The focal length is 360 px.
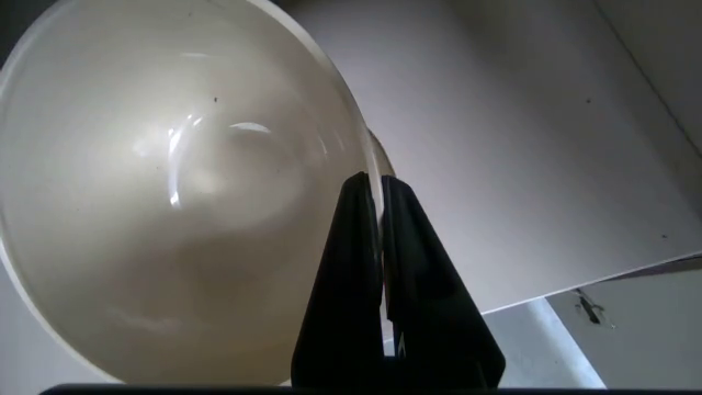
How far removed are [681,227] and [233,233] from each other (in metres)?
0.213

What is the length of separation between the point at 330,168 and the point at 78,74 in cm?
10.8

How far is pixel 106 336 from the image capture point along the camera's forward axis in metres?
0.151

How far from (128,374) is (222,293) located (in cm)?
4.8

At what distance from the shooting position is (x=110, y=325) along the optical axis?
0.154 m

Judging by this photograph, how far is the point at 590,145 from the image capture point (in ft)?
0.641

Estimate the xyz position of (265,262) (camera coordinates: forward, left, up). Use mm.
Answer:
(175, 40, -32)

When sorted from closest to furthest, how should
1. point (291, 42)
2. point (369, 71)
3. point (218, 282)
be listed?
point (291, 42), point (218, 282), point (369, 71)

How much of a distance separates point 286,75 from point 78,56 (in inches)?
3.14

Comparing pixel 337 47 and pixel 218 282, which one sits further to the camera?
pixel 337 47

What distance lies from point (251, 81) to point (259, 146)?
0.031 m

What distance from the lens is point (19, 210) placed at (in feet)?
0.469

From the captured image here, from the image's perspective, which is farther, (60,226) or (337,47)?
(337,47)

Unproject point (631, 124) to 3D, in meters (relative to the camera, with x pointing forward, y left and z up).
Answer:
(0.183, -0.145, 0.037)

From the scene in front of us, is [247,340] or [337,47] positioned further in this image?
[337,47]

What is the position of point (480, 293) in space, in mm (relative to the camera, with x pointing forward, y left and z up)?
(190, -70, -52)

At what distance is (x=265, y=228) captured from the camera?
7.00 inches

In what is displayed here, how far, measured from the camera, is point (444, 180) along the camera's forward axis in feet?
0.701

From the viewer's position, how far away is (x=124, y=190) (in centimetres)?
17.1

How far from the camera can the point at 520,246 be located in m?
0.191

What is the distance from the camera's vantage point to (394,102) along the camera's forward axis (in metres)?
0.239

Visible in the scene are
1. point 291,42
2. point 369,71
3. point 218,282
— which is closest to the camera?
point 291,42

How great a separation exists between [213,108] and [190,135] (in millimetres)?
19
